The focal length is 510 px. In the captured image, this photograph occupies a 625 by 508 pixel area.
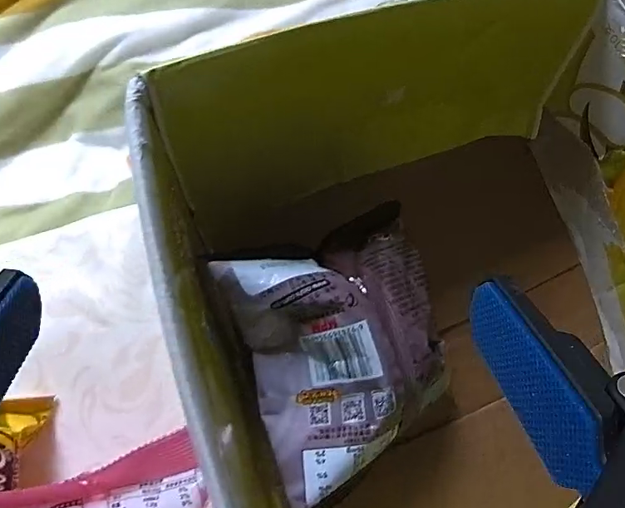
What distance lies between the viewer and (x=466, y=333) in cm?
28.5

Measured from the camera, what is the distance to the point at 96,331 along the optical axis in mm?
269

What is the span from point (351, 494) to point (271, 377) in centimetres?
9.7

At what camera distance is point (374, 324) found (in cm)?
21.9

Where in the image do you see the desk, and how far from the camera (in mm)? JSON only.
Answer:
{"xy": [93, 288], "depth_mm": 276}

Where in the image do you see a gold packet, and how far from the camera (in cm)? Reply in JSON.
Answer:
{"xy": [10, 446], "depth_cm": 21.8}

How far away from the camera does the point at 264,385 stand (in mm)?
211

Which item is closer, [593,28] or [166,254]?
[166,254]

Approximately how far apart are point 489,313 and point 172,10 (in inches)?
21.18

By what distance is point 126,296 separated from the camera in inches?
10.91

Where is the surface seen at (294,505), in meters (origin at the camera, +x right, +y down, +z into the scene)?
(-0.005, 0.110, 0.203)

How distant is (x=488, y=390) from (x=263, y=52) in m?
0.218

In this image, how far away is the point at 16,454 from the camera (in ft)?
0.723

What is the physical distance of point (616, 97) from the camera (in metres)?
0.238

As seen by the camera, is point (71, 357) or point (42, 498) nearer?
point (42, 498)

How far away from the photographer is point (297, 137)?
9.27 inches

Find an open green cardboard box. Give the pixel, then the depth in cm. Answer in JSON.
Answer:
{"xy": [342, 114], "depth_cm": 23.5}

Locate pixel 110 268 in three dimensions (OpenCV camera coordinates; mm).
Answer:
(-115, 11, 281)

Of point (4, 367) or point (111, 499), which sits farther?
point (111, 499)

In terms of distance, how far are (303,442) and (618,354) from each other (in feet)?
0.674
